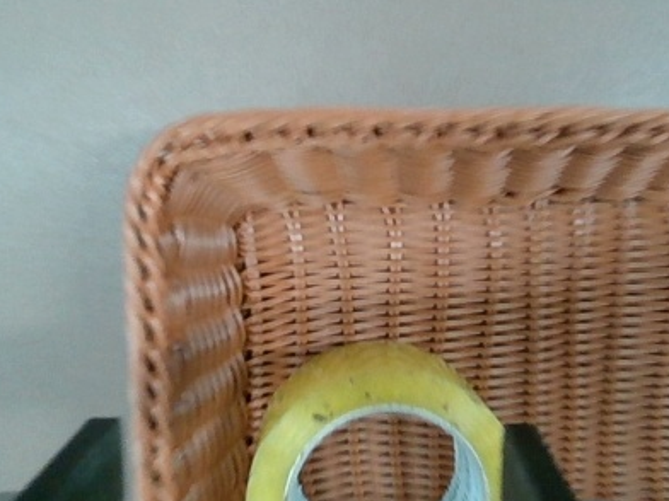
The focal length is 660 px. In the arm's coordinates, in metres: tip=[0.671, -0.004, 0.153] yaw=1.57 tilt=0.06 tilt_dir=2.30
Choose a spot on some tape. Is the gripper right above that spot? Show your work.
Tape: at (374, 396)
Going straight down, the gripper lands at: (317, 364)
Offset right in the image: about 0.020 m
Offset up in the image: about -0.006 m
Image right, in the arm's axes = (cos(yaw), sin(yaw)) = (cos(1.57), sin(1.57)) = (0.001, 1.000)
Image up, in the arm's axes = (-sin(yaw), cos(yaw)) = (-1.000, 0.001)
Move = offset right * image right + offset up * image up = 0.020 * (0.001, 1.000) + (-0.006) * (-1.000, 0.001) = (0.006, 0.020) m
New position = tip + move = (0.671, -0.004) + (0.006, 0.020) = (0.677, 0.016) m
Length of the move = sqrt(0.006^2 + 0.020^2) = 0.021 m
Lined up (within 0.02 m)? 0.021 >= 0.02, so no
